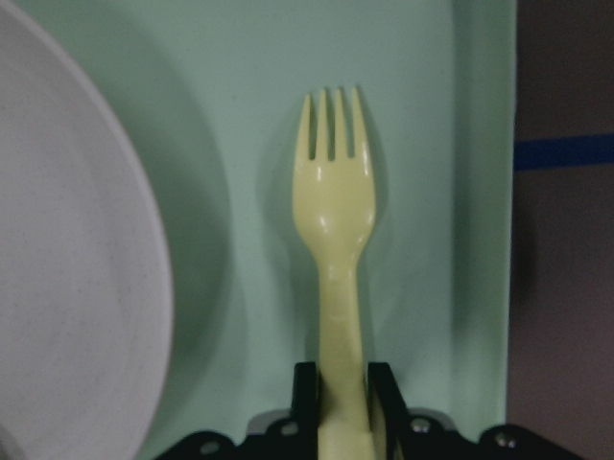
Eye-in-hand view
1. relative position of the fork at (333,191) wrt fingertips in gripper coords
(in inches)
0.2 inches to the left / 2.8 inches up / 0.2 inches back
